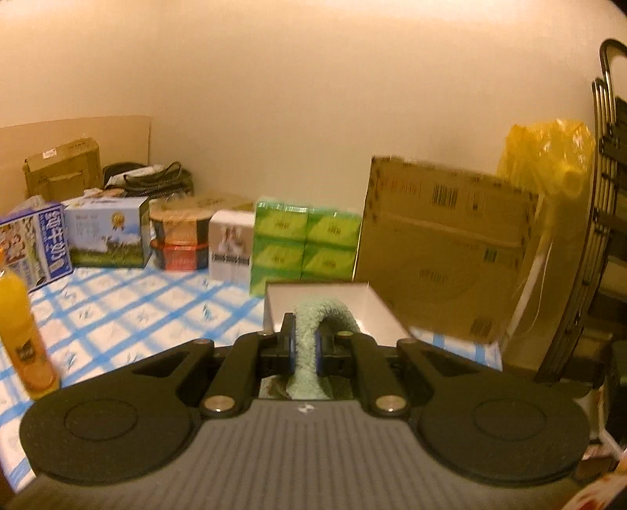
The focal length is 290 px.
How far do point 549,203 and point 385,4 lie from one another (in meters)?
1.05

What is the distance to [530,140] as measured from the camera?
64.3cm

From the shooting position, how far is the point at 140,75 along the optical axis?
4.666ft

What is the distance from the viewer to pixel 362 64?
1.06 meters

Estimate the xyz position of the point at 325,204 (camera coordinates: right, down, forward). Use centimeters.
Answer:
(9.0, -19.7, 130.6)

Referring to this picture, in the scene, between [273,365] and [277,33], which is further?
[277,33]

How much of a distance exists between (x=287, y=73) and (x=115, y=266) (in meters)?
1.10

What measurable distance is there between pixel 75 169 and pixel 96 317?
3.190 ft

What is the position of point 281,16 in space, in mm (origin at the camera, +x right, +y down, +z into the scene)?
(-120, -1153, 1114)

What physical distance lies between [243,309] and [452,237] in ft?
1.72

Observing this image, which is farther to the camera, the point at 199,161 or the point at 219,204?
the point at 199,161

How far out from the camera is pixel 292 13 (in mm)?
1091

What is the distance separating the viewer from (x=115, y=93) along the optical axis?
131.8 cm

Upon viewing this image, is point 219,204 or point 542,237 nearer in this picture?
point 542,237

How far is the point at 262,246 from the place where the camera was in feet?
2.43

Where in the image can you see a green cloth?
[310,332]

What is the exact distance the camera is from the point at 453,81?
3.018ft

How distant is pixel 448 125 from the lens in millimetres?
988
